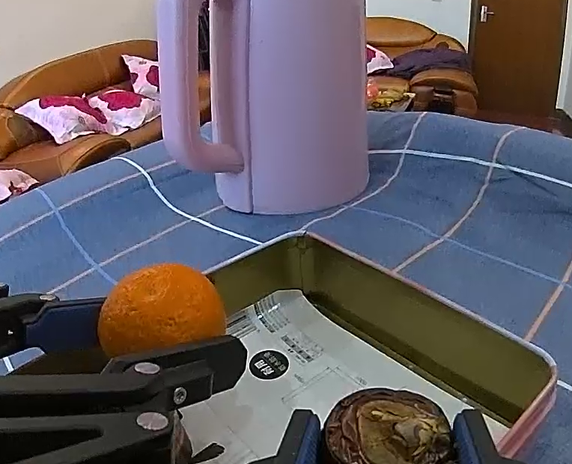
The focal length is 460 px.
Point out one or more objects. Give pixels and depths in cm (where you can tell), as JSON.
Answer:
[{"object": "orange", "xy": [162, 311], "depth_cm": 14.2}, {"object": "brown water chestnut", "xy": [389, 455]}]

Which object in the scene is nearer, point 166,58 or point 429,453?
point 429,453

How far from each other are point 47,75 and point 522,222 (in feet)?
8.91

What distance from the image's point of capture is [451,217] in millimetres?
332

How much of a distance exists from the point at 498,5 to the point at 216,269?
13.928ft

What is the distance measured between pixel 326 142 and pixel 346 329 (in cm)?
17.1

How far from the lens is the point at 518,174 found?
323 mm

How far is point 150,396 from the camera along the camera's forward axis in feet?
0.34

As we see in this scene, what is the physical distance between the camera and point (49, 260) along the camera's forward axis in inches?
12.86

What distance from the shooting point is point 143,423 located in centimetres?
8.6

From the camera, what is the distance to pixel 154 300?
0.14m

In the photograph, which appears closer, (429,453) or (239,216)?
(429,453)

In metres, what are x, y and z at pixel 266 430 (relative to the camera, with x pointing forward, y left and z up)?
(0.181, 0.010, -0.082)

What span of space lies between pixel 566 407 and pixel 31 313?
0.736 ft

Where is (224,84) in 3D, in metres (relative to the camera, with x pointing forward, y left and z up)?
(0.331, 0.048, 0.110)

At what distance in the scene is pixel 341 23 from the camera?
1.041 feet

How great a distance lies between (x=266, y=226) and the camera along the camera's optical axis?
0.35 meters

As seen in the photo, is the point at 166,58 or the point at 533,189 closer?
the point at 166,58
